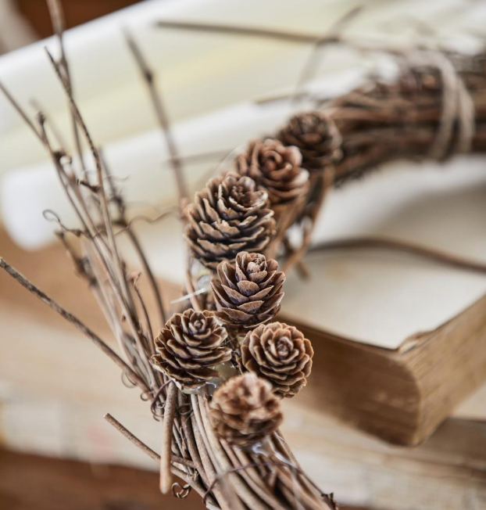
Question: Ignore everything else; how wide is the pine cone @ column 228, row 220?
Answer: Approx. 2.1cm.

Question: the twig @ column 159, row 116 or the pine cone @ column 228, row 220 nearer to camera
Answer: The pine cone.

